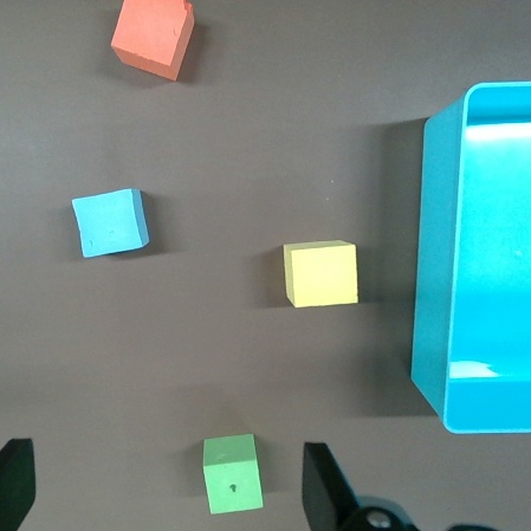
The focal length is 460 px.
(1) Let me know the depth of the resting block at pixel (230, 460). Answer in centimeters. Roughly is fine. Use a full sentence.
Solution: From the lens, the resting block at pixel (230, 460) is about 51 cm away.
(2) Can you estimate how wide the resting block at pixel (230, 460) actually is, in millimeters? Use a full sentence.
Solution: The real-world width of the resting block at pixel (230, 460) is close to 61 mm.
